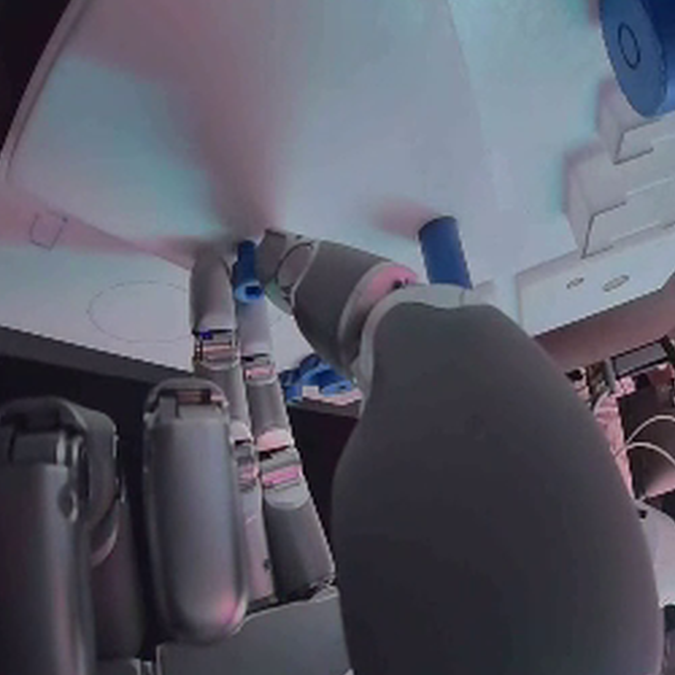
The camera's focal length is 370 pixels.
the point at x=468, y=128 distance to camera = 4.4 inches
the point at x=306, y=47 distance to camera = 3.3 inches
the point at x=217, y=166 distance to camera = 4.3 inches
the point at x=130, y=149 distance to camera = 3.7 inches
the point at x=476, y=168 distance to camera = 5.1 inches
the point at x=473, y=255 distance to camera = 7.3 inches
